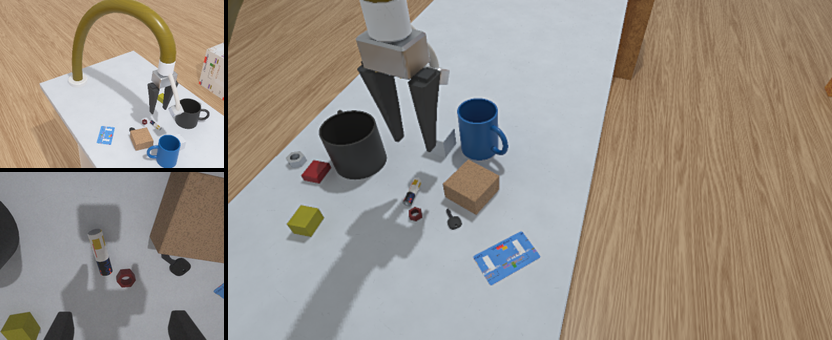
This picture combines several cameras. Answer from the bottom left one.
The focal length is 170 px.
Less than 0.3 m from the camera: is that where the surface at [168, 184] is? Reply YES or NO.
YES
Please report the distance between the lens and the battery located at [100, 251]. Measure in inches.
Somewhere near 6.7 in.
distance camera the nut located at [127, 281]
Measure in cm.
It's about 20.5 cm away.
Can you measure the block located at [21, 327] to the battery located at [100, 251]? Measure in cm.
About 14.3 cm.
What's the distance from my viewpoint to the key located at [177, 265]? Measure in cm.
Close to 19.6 cm.
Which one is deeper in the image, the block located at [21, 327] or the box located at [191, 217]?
The block is the more distant one.
